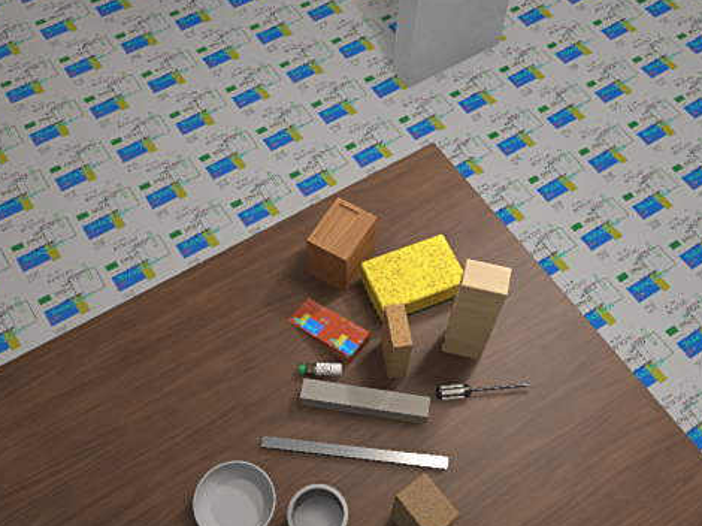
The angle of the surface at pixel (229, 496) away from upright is 90 degrees.
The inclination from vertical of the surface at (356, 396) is 89 degrees.
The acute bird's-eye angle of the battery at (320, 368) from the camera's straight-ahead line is 90 degrees.
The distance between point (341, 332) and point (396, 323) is 9.9 cm.
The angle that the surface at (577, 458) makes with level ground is 0 degrees.
